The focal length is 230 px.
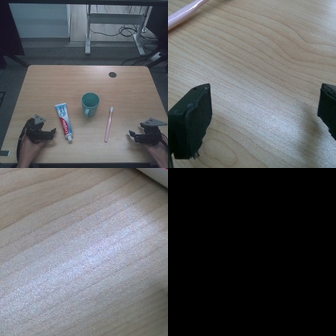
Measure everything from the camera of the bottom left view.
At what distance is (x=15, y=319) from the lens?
92 millimetres

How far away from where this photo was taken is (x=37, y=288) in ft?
0.33

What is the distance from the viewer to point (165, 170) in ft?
0.39

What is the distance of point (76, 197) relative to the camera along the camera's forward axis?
4.79 inches

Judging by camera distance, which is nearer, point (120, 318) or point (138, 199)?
point (120, 318)

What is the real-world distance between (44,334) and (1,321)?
18mm

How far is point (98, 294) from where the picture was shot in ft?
0.34

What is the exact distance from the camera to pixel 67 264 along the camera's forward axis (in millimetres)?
106

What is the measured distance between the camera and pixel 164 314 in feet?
0.34

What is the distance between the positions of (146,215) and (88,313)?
0.06 meters

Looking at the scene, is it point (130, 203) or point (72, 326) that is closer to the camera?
point (72, 326)

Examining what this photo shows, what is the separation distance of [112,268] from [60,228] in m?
0.03

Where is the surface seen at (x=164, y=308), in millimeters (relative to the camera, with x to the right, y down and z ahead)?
(34, 25, 106)

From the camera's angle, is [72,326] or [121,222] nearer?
[72,326]

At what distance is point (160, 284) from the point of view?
0.11 m

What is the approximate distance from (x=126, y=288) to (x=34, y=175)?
0.247 ft

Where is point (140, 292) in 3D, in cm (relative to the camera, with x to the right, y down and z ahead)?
(2.5, 1.8, 10.7)

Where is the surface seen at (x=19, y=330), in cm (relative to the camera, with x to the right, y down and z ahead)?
(-2.6, 3.2, 9.1)

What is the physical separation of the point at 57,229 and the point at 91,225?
0.02m

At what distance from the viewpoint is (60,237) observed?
0.364ft

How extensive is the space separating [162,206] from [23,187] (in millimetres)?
73
